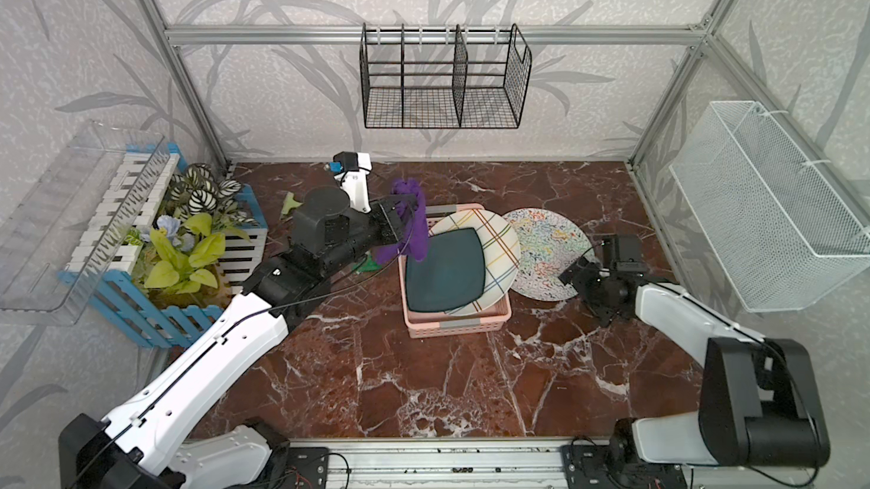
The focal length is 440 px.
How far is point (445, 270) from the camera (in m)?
1.004
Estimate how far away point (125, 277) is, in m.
0.689
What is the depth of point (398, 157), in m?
1.260
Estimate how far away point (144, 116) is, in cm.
92.8
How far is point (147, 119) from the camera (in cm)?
93.4
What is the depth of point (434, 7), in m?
0.940
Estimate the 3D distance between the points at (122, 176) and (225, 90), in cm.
36.2
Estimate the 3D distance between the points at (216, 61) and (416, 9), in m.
0.491
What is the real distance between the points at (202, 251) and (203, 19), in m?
0.526
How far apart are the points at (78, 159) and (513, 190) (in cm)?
93.7
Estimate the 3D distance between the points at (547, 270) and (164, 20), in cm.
101.2
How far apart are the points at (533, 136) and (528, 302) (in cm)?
49.0
